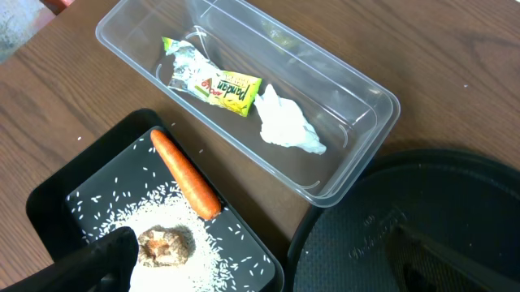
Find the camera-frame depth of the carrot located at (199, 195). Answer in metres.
0.310 metres.
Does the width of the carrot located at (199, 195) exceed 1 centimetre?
yes
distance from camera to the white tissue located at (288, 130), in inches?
That's 12.4 inches.
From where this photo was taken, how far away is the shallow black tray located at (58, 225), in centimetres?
Depth: 32.6 centimetres.
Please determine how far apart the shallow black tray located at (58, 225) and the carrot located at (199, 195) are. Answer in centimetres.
That's roughly 18.6 centimetres.
